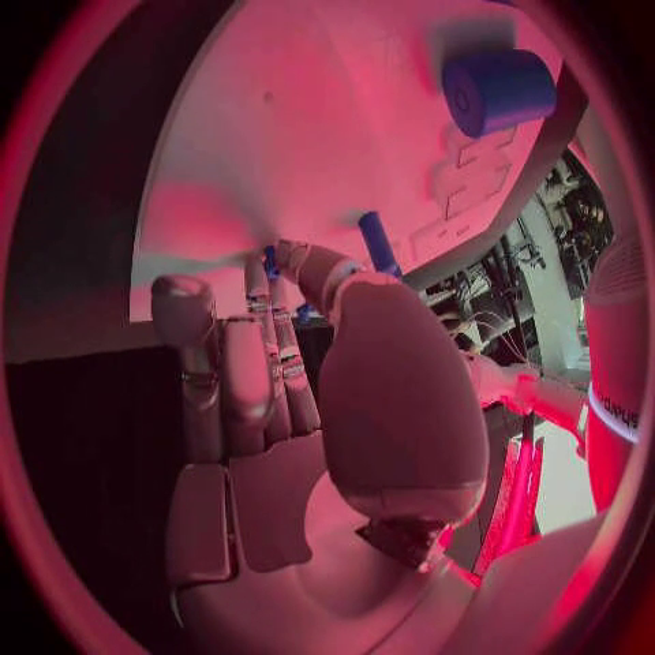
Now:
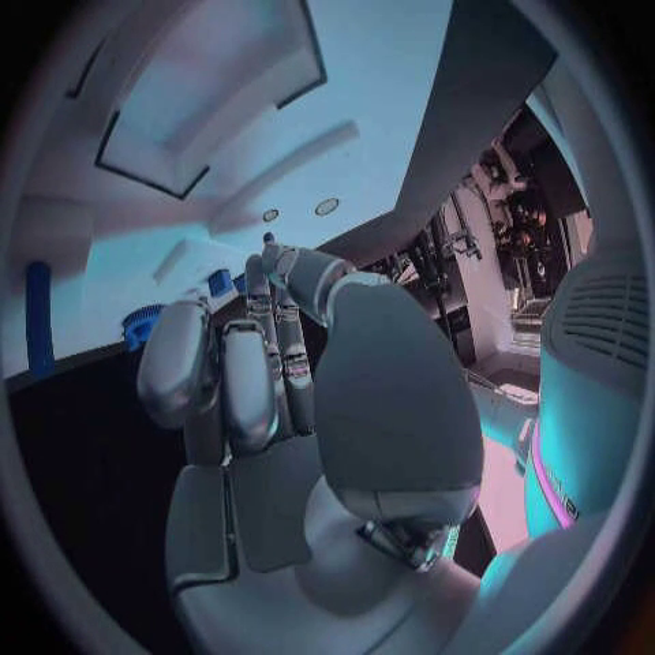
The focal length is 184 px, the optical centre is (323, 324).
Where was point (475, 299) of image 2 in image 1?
[541, 313]
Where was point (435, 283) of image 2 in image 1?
[509, 289]
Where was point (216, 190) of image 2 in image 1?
[433, 216]
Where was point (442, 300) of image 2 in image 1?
[516, 308]
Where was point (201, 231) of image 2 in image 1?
[411, 235]
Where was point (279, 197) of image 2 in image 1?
[451, 224]
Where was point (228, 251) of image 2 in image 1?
[408, 252]
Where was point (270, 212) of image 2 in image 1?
[443, 231]
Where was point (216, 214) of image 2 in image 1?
[424, 228]
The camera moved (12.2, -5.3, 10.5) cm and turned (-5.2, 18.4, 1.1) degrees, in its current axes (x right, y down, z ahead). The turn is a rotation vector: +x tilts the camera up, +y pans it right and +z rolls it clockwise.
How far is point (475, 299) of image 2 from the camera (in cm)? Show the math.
Same point in image 1: (541, 313)
Lens distortion: too large to triangulate
Depth by eye ≈ 218.8 cm
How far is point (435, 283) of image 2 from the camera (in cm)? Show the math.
Same point in image 1: (509, 289)
Lens distortion: too large to triangulate
Depth by eye ≈ 53.3 cm
